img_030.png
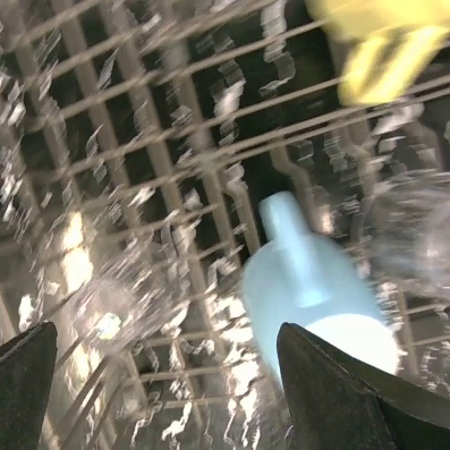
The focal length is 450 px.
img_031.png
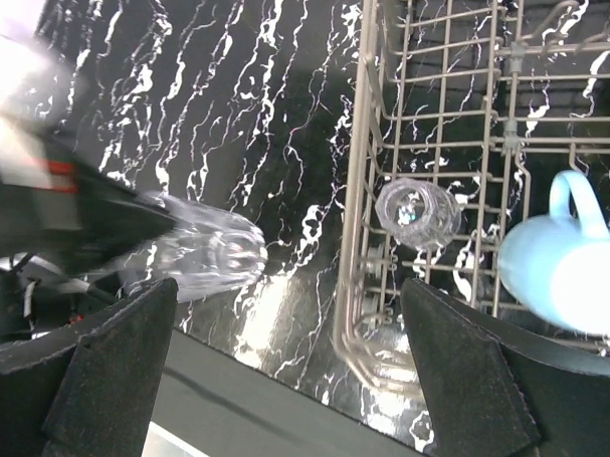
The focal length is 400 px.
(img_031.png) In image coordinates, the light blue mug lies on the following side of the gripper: right.
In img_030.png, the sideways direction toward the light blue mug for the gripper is right.
